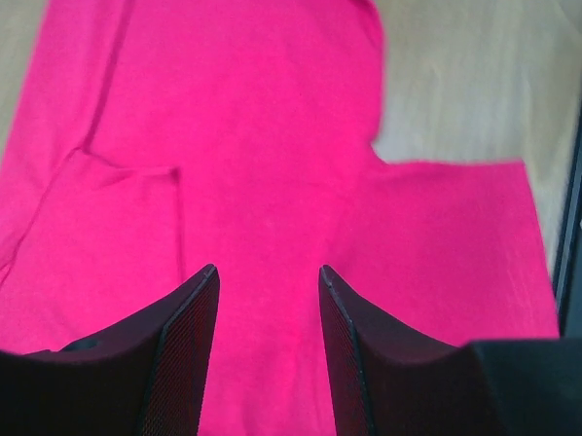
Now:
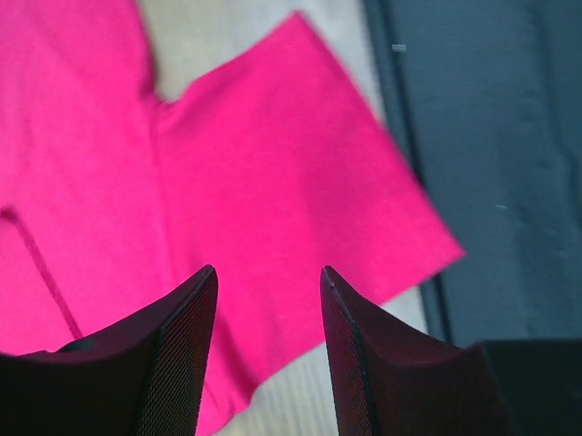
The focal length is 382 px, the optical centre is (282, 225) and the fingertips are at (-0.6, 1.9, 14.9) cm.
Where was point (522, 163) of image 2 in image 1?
out of view
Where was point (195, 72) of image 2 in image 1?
[417, 154]
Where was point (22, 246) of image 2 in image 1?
[171, 205]
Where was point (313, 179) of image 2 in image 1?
[478, 280]
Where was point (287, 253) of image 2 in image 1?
[428, 324]
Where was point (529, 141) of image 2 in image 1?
out of view
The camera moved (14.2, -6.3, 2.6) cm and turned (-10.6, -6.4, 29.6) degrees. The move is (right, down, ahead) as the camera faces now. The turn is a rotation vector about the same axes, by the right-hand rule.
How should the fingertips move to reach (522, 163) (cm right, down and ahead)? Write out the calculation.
Same point in image 1: out of view, so can't triangulate
Depth ≈ 19.4 cm
Right of the camera = (x − centre x) × depth / focal length = (522 − 282) × 19.4 / 382 = 12.2 cm
Down from the camera = (y − centre y) × depth / focal length = (163 − 225) × 19.4 / 382 = -3.1 cm
Offset = (right, down, depth) − fingertips = (12.2, -3.1, 19.4) − (-0.6, 1.9, 14.9) = (12.8, -5.0, 4.5) cm
If I closed now, would that point be between the fingertips? no
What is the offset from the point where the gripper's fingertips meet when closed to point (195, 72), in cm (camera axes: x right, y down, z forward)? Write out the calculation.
Same point in image 1: (417, 154)
Lens distortion: small
Corrected for the turn = (417, 154) rotated by (10.6, 6.4, -29.6) degrees = (398, -2)
Shift in x = 398 − 195 = 203 px
Pixels from centre = 398 − 282 = 116 px
Depth = (focal length × move right − pixels from centre × move ahead) / shift = (382 × 14.2 − 116 × 2.6) / 203 = (5424.4 − 301.6) / 203 = 5122.8 / 203 = 25.2 cm
Right of the camera = (x − centre x) × depth / focal length = (195 − 282) × 25.2 / 382 = -5.7 cm
Down from the camera = (y − centre y) × depth / focal length = (72 − 225) × 25.2 / 382 = -10.1 cm
Offset = (right, down, depth) − fingertips = (-5.7, -10.1, 25.2) − (-0.6, 1.9, 14.9) = (-5.1, -12.0, 10.3) cm
If I closed now, would that point be between the fingertips? no
